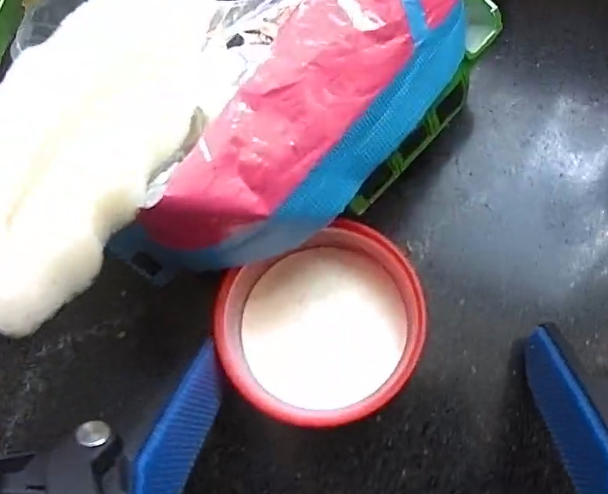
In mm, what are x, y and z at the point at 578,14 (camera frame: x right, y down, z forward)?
(107, -93, 152)

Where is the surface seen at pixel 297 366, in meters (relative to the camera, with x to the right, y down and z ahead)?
(-0.002, 0.029, 0.116)

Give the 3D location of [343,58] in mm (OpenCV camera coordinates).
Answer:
(8, -40, 96)

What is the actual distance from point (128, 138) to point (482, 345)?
0.321ft

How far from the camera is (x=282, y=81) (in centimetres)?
9.5

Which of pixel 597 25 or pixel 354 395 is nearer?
pixel 354 395

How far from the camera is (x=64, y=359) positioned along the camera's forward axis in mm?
136

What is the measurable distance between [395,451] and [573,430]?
4.7 cm

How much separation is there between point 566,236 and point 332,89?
0.081 m

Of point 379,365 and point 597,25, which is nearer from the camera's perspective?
point 379,365

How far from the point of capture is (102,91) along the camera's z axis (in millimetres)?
84

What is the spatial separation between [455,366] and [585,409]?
44 mm

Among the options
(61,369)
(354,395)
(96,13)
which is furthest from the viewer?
(61,369)

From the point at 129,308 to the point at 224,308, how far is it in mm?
39

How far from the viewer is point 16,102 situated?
0.077 m

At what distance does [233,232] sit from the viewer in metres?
0.100

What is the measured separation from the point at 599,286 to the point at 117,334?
0.141 m

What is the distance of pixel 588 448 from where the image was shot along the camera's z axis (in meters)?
0.071

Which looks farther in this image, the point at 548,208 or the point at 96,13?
the point at 548,208

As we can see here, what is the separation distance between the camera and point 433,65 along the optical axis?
105 millimetres

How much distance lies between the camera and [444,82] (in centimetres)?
11.1

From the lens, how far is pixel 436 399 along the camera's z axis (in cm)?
11.6

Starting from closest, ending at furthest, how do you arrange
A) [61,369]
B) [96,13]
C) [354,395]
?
[96,13] → [354,395] → [61,369]
